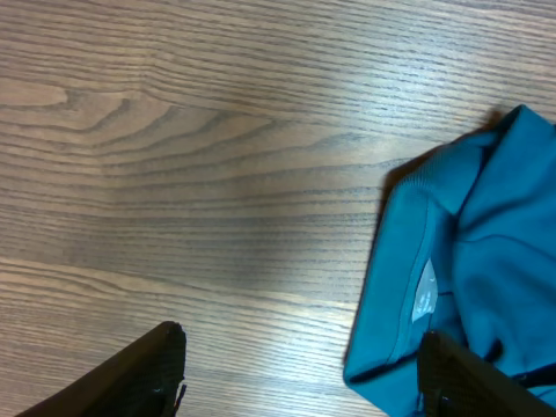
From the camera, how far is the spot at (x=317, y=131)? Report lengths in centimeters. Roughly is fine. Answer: 24 cm from the camera.
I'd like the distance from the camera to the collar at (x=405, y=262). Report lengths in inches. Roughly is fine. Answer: Maybe 10 in.
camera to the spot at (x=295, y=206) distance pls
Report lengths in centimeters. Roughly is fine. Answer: Roughly 25 cm from the viewpoint.
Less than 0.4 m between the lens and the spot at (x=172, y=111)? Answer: Yes
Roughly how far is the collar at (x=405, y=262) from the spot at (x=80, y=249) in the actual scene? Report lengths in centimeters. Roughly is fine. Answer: I'd say 23 cm.
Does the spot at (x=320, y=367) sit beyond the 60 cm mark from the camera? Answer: No
